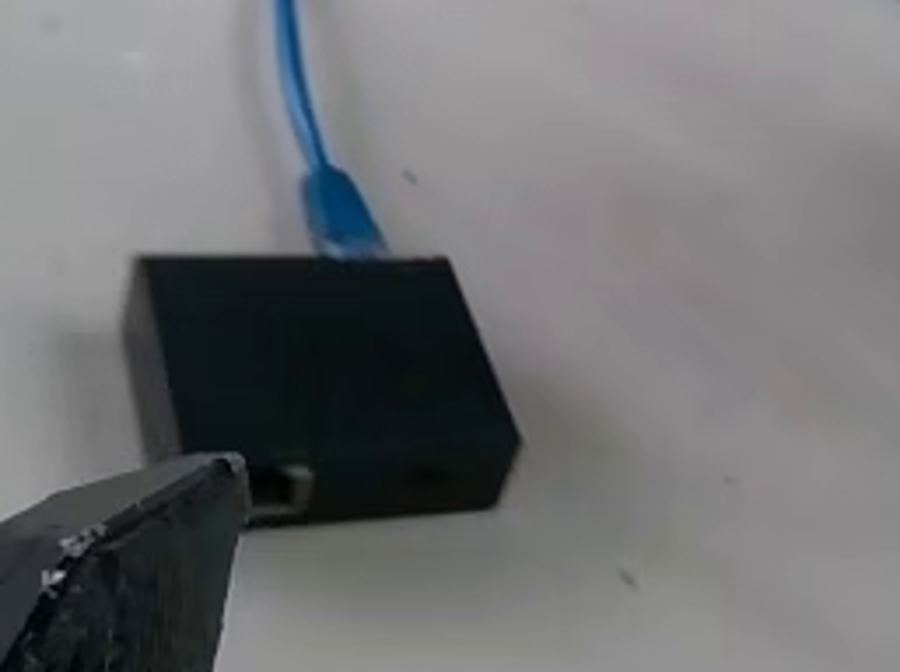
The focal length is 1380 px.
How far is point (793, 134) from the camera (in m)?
0.320
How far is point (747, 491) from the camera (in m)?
0.235
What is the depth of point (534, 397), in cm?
23.3
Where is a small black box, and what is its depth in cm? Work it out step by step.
Pixel: (344, 372)
Endpoints: (134, 390), (499, 390)
Size in pixels = 499 - 134 = 365 px
Actual size ≈ 5.5 cm
Depth = focal length · actual size / size in pixels = 1380 · 5.5 / 365 = 20.8 cm
